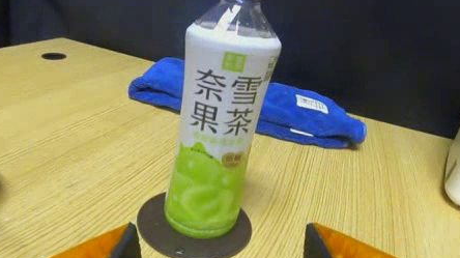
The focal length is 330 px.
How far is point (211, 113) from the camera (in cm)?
19.6
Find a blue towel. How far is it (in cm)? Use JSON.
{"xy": [304, 118], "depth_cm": 44.6}
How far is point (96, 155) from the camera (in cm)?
33.3
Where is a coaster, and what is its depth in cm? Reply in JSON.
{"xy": [174, 245], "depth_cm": 22.7}
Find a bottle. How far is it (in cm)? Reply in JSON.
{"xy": [234, 46], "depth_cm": 17.7}
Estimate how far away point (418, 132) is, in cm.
50.6
